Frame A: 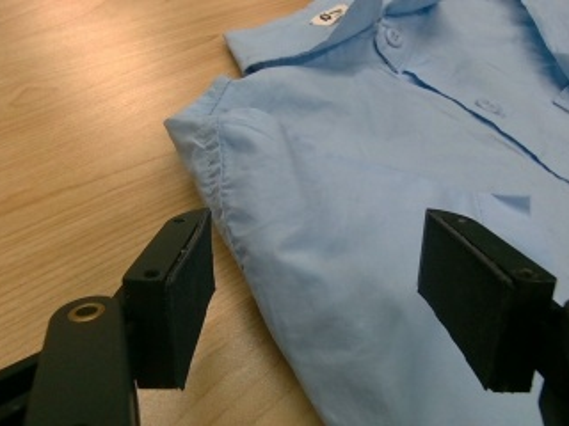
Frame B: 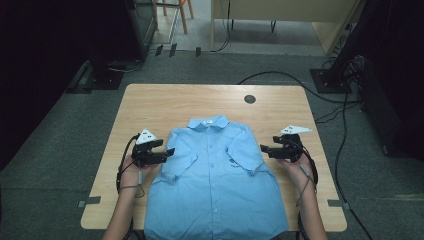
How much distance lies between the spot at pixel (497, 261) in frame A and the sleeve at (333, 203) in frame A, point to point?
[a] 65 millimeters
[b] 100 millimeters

a

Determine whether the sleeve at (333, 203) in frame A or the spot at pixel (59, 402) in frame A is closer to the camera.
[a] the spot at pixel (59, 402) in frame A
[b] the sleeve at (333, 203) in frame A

a

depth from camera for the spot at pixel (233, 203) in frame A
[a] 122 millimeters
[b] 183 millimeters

a

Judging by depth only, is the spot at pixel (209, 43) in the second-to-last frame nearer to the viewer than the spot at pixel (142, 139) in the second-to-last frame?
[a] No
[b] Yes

a

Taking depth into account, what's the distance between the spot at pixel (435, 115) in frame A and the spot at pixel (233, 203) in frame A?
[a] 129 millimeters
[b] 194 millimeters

a

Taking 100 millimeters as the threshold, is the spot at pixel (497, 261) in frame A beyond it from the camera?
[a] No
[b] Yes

a

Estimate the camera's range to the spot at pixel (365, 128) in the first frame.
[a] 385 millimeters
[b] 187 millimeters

b

